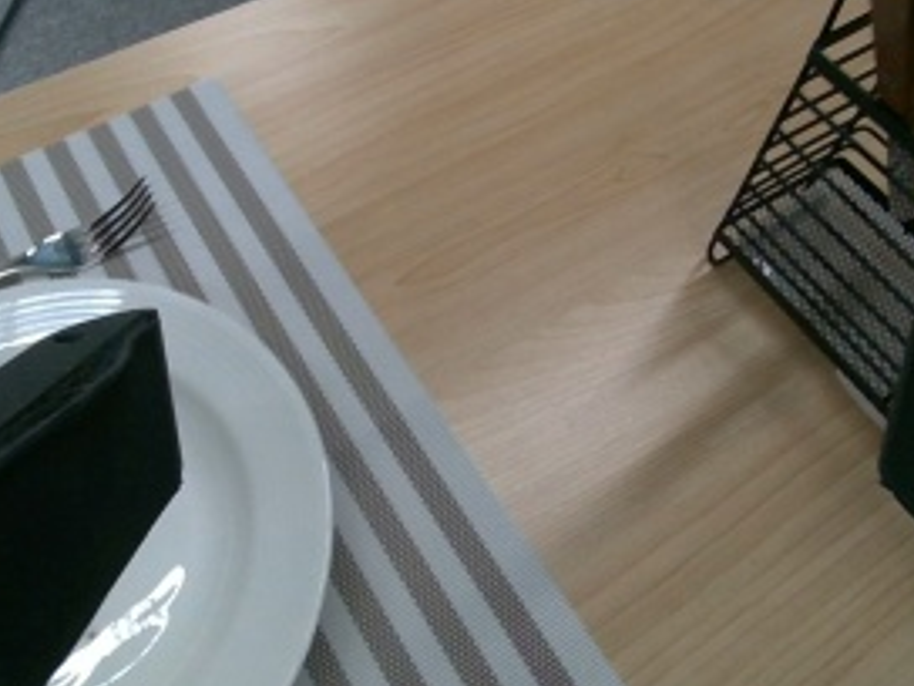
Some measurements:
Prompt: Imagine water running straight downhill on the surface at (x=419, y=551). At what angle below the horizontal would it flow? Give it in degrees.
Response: 0°

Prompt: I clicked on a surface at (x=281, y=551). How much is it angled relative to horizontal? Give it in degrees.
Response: 19°

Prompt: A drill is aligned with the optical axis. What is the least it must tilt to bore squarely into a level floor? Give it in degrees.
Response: 27°

